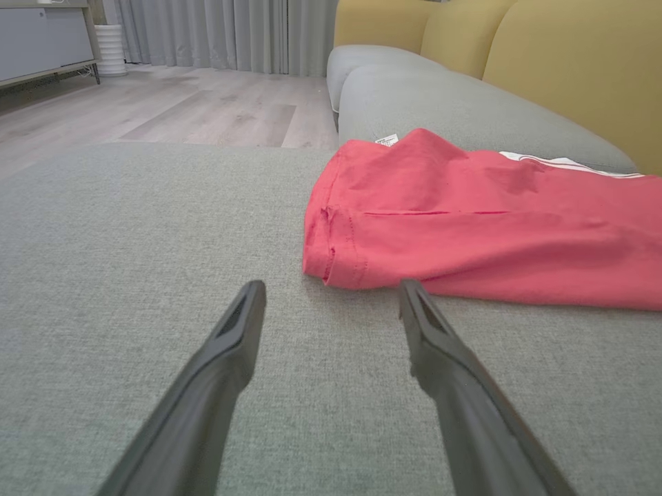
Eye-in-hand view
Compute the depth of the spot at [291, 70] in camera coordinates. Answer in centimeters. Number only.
336.0

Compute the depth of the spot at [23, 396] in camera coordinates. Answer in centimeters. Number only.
14.1

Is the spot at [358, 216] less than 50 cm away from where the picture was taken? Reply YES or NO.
YES

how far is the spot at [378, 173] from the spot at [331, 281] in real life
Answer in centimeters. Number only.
14.4

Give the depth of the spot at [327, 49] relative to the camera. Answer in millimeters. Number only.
3261

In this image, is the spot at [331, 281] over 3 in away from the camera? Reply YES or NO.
YES

